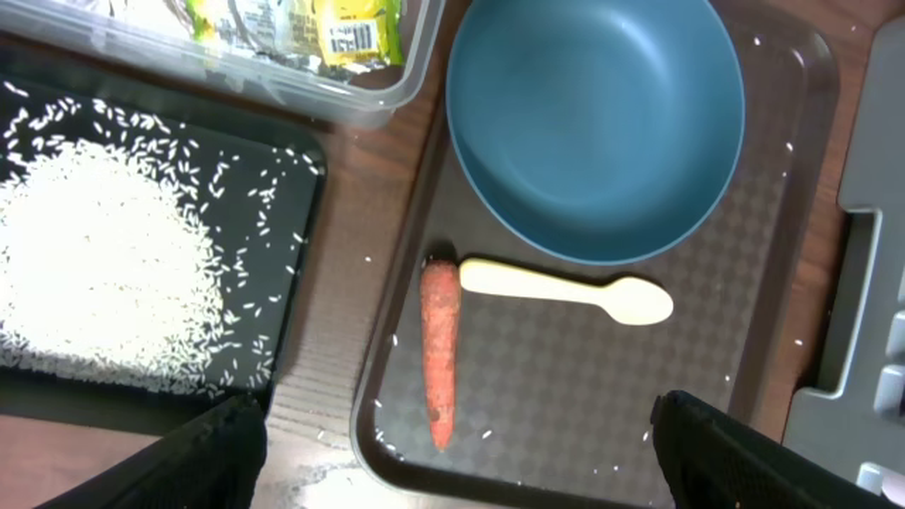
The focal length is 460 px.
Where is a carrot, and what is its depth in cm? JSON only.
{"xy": [441, 289], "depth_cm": 29.0}
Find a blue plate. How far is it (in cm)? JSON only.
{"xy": [596, 91], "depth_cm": 33.3}
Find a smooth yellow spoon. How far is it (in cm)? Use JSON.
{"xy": [632, 299], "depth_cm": 33.2}
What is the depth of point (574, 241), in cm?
31.1
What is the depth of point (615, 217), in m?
0.329
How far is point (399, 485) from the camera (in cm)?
30.4
